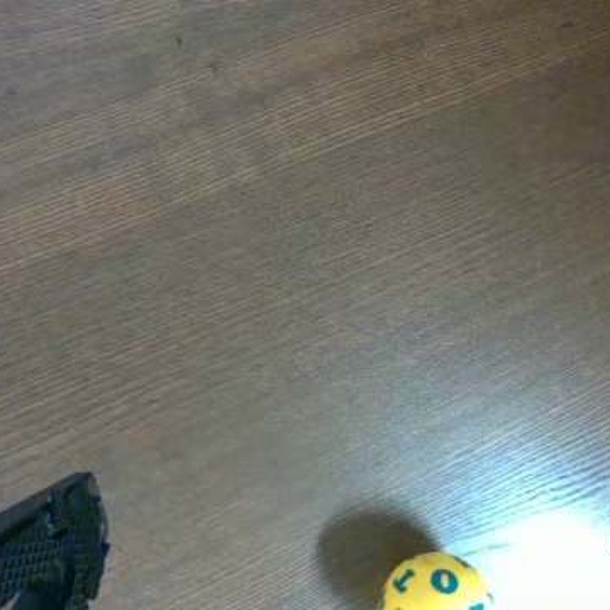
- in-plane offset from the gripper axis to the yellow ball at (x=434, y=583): right: 34 millimeters, down: 179 millimeters
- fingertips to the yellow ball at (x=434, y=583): 222 millimeters
